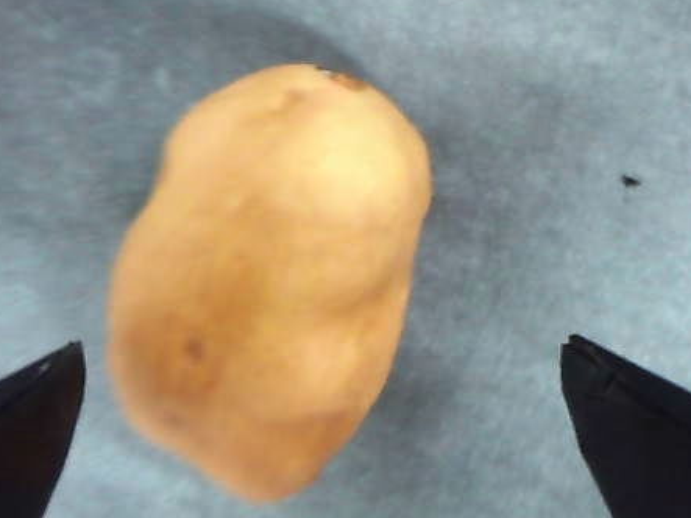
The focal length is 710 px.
Would you say the spot at (395, 230) is behind the spot at (485, 489), depth-wise, from the camera's view? (Y/N) Answer: N
Find a potato. Give the pixel, then the depth in metres. Answer: (273, 276), 0.132 metres
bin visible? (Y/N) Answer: N
